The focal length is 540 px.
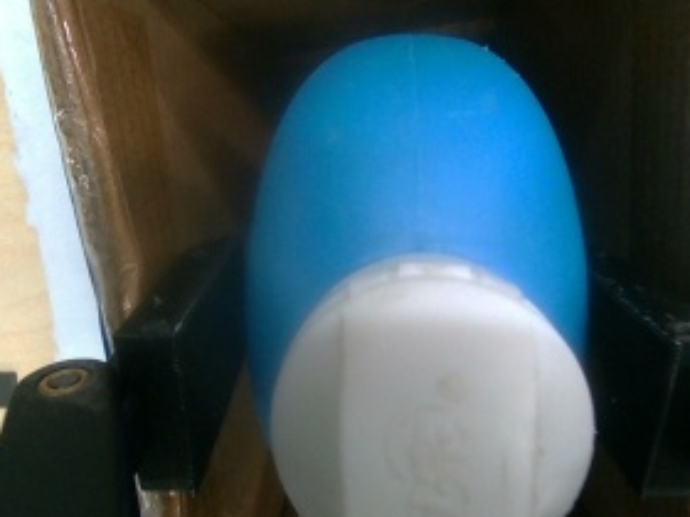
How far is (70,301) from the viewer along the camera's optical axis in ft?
0.91

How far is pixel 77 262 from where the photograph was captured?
0.27 meters

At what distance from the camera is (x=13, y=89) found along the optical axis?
0.26 m

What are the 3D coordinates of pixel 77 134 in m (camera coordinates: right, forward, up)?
(-0.045, 0.090, 0.021)

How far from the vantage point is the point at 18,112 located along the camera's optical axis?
0.26m

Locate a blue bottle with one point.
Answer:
[412,195]

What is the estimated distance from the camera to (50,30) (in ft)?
0.28

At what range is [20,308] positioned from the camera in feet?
0.95

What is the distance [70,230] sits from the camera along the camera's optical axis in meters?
0.27

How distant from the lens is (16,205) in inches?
10.91
